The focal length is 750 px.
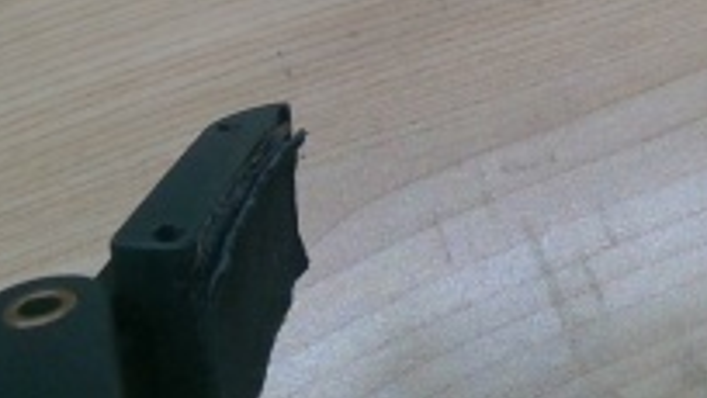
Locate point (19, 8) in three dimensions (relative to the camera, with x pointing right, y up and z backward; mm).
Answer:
(-90, 52, -209)

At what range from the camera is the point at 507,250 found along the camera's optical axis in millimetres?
166

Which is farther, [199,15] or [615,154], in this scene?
[199,15]

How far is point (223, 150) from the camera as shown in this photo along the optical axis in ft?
0.30

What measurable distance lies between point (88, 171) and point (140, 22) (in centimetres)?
4.2

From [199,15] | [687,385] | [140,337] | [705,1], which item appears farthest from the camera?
[199,15]

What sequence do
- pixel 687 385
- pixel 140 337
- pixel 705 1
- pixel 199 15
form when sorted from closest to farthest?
pixel 140 337 → pixel 687 385 → pixel 705 1 → pixel 199 15

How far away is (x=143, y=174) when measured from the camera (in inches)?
7.39

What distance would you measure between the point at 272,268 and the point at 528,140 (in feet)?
0.31

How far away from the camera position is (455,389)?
0.526ft

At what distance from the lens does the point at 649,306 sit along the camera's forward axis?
0.515ft

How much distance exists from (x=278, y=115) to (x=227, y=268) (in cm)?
3.0

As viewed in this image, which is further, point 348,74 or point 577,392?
point 348,74

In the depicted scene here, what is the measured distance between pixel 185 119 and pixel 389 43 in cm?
5.4

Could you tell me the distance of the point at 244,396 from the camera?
0.280 ft

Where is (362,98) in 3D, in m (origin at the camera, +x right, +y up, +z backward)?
(0.002, 0.025, -0.183)

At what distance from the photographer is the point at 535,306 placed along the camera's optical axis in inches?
6.36

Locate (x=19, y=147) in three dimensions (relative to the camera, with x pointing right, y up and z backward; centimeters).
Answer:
(-8.2, 1.4, -19.6)

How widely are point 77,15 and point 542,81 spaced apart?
124 millimetres

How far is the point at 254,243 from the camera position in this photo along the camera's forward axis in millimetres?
87

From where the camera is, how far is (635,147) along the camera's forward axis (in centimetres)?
16.7

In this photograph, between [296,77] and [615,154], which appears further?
[296,77]

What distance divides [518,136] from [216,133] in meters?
0.10
